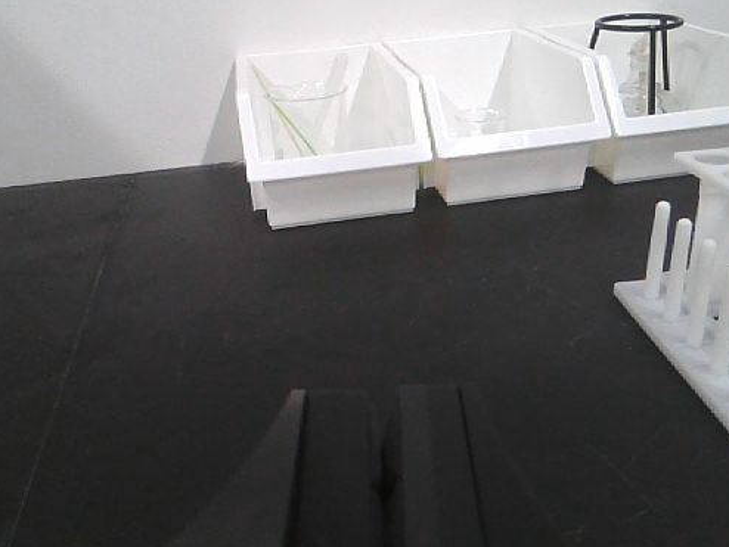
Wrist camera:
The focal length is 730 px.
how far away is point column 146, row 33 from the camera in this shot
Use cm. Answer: 75.1 cm
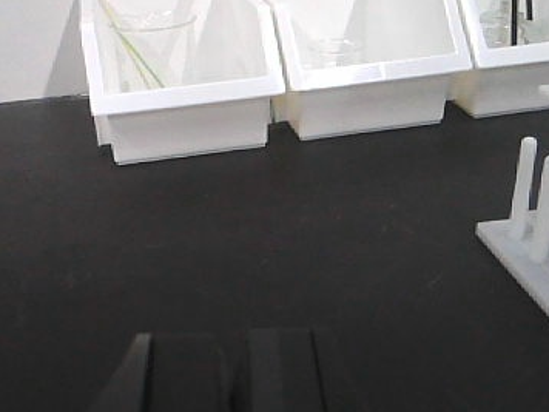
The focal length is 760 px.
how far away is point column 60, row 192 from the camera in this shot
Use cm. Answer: 59.5 cm
